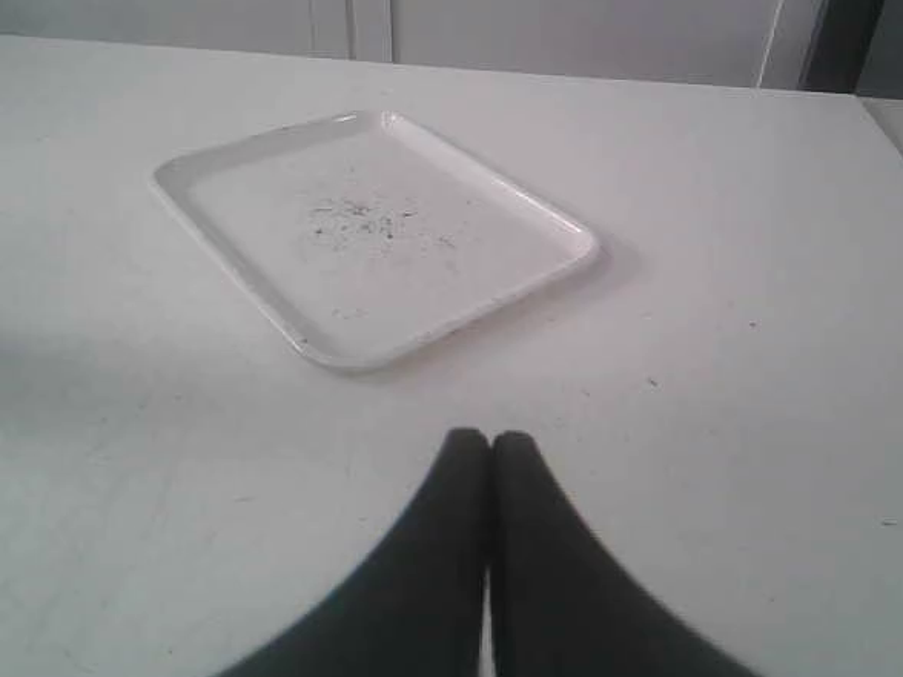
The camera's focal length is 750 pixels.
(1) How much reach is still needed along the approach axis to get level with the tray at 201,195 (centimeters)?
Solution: 38.5 centimeters
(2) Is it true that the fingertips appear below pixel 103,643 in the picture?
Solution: no
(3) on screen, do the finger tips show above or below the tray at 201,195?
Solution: below
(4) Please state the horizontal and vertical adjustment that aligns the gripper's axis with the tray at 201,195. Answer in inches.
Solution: left 7.2 inches, then down 1.8 inches
